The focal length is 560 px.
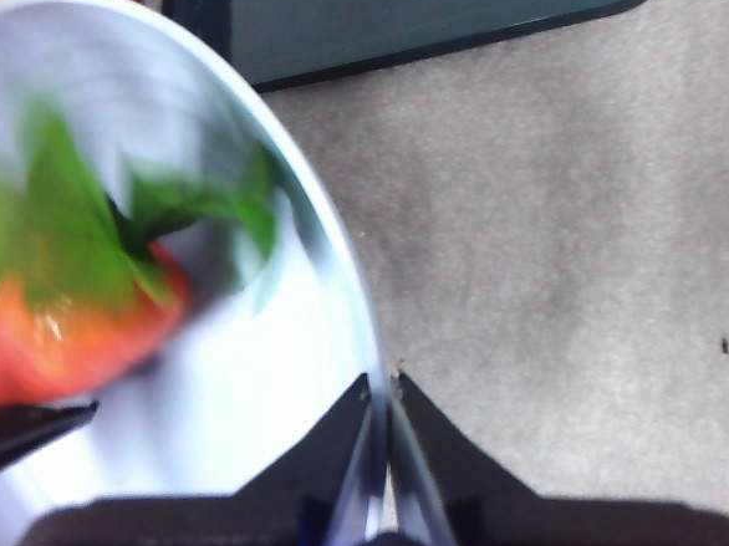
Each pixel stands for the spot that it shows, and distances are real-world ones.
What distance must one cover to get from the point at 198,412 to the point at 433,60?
0.589ft

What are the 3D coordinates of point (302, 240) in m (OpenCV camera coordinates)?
(-0.017, -0.009, 0.157)

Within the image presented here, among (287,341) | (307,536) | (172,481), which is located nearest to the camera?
(307,536)

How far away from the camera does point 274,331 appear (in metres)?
0.17

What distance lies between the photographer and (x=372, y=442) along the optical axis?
0.375 ft

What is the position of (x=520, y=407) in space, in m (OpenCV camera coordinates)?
(0.062, 0.054, 0.222)

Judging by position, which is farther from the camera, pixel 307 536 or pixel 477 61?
pixel 477 61

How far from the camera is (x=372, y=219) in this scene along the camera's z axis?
10.41 inches

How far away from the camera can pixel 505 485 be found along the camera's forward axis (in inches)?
3.22

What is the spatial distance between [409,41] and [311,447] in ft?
0.69

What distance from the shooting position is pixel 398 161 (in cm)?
26.0

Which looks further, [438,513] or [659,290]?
[659,290]

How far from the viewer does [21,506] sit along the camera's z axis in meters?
0.20

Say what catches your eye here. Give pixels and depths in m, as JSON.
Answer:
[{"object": "plate", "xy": [249, 394], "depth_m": 0.171}, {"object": "carrot", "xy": [61, 332], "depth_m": 0.168}]

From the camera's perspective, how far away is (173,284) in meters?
0.18

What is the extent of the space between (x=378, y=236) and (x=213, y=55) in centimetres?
13.5

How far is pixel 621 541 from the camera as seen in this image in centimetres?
5.3

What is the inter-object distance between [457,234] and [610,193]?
0.206 feet
